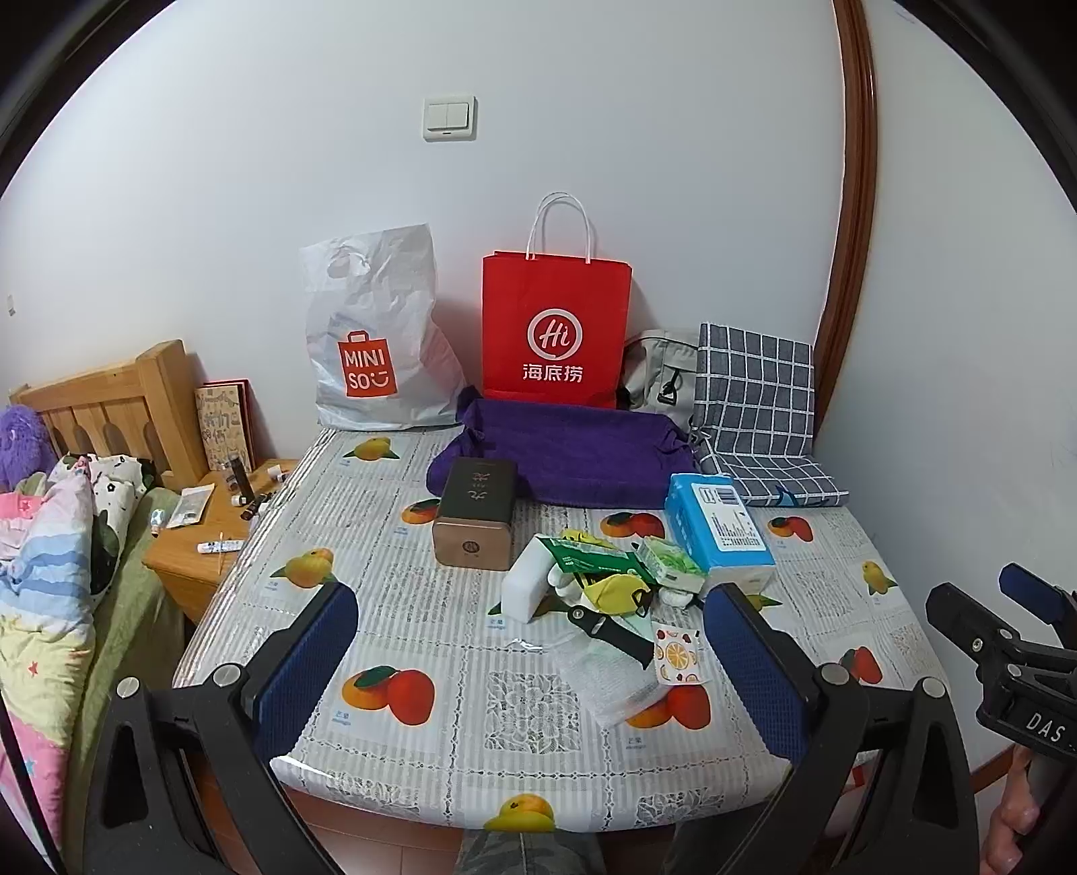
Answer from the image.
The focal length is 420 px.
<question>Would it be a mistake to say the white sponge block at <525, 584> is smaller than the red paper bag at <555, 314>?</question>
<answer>no</answer>
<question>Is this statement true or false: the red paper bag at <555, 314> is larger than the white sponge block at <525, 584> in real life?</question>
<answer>true</answer>
